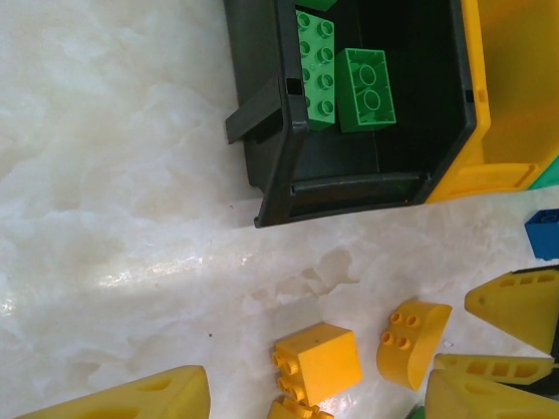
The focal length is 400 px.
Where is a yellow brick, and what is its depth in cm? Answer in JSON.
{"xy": [315, 360], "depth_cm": 22.1}
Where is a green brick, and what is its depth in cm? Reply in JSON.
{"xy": [364, 97], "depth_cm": 24.8}
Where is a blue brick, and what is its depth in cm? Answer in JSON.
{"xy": [554, 233], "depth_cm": 36.4}
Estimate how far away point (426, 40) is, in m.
0.23
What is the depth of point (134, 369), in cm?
20.2
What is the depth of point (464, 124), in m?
0.22
